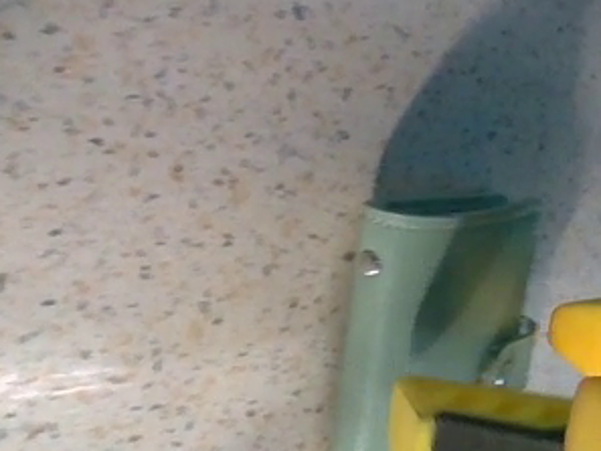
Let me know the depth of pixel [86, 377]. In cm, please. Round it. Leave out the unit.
18

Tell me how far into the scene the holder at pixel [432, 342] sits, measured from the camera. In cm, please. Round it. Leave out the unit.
23

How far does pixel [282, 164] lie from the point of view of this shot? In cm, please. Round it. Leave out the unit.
21

